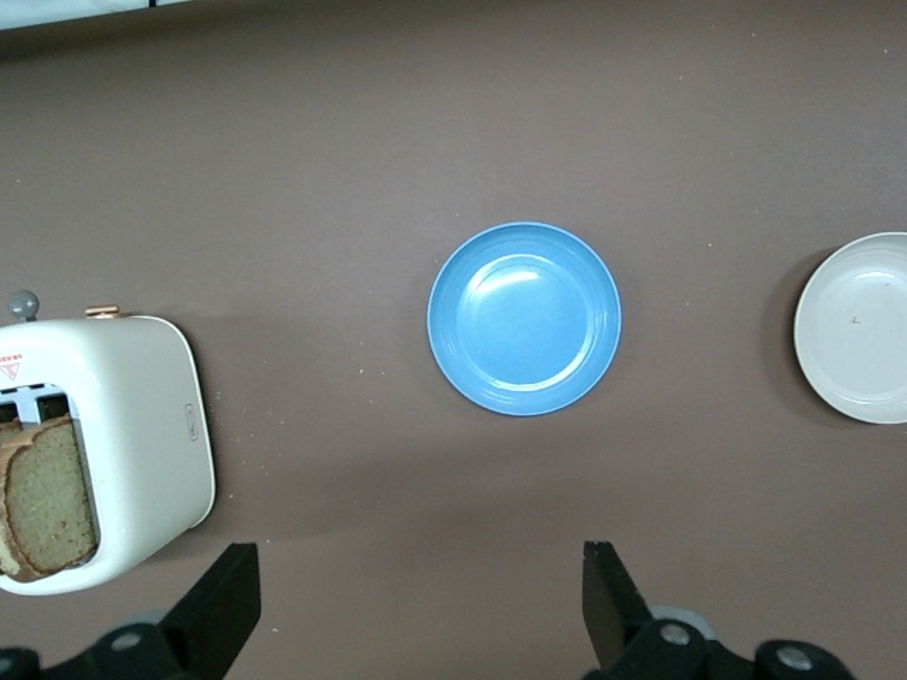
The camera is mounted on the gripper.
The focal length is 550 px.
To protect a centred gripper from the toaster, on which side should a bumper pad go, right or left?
left
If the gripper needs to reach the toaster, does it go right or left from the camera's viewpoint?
left
